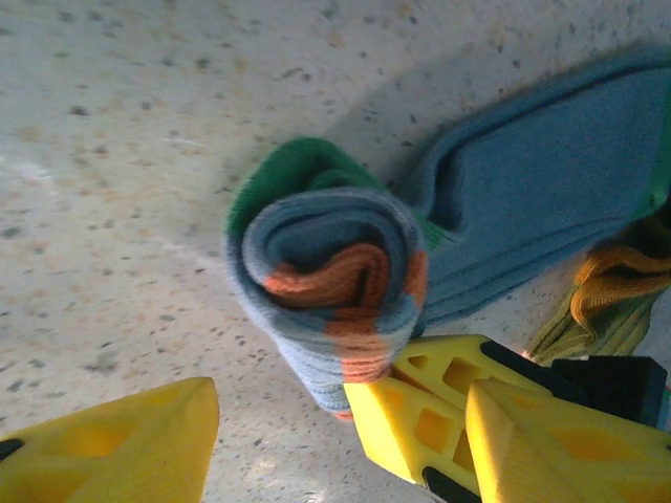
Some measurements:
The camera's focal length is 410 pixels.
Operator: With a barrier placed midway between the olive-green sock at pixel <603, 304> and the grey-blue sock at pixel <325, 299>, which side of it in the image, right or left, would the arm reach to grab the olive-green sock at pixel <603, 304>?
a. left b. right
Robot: b
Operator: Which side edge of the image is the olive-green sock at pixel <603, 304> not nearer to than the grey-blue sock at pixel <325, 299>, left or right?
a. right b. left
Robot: b
